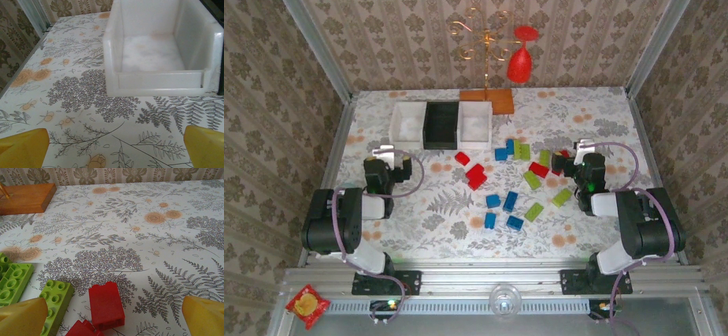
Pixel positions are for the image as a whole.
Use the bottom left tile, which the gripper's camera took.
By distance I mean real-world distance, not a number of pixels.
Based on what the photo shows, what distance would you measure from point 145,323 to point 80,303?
8.2 cm

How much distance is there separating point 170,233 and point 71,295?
7.68 inches

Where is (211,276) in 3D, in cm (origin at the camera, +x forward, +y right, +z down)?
(18.6, 13.6, 3.3)

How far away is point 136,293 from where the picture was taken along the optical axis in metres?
0.177

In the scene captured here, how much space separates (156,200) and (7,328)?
338 millimetres

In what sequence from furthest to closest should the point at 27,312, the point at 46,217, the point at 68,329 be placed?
the point at 46,217 → the point at 68,329 → the point at 27,312

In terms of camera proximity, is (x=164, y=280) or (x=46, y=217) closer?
(x=164, y=280)

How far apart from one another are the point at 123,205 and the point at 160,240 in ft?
0.435

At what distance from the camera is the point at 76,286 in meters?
0.187

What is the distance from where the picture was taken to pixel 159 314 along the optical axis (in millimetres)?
158

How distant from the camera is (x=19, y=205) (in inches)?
12.07

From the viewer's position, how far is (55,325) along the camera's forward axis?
0.477 ft

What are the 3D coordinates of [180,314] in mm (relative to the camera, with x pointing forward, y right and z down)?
(157, 78, 72)

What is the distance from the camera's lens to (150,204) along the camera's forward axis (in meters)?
0.311

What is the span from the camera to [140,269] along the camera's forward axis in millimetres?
200

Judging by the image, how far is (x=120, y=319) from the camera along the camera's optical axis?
13.2 centimetres

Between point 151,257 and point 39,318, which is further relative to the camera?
point 151,257
